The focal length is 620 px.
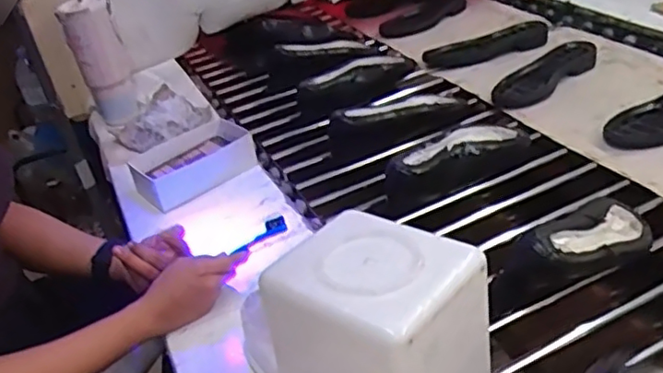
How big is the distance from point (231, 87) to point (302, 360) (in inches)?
38.36

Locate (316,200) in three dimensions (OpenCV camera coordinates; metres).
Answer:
(-0.024, 0.022, 0.970)

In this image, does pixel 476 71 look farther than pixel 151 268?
Yes

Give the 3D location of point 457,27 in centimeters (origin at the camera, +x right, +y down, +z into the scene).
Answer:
(28.5, -36.1, 143.7)

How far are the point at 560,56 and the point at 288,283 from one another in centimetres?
92.1

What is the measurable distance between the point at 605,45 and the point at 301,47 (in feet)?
2.000

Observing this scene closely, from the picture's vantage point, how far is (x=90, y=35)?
3.668 feet

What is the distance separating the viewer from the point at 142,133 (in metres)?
1.120

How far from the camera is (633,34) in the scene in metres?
1.310

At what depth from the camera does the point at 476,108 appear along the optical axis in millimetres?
1128

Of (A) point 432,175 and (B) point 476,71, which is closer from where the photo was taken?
(A) point 432,175

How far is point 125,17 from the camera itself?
114.9 cm

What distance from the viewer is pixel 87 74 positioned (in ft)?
3.839

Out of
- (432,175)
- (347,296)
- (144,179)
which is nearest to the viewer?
(347,296)

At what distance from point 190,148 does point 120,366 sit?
37.7 centimetres

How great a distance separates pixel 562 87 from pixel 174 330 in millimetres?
820

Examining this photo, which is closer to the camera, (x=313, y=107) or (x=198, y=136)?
(x=198, y=136)

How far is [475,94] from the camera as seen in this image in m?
1.199

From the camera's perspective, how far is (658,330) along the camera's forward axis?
0.682m

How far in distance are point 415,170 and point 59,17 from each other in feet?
2.229

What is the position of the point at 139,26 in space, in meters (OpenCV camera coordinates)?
(-0.369, -0.308, 1.184)

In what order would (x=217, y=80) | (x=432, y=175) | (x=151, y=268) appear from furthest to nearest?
1. (x=217, y=80)
2. (x=432, y=175)
3. (x=151, y=268)

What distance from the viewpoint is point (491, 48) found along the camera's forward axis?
1335 millimetres
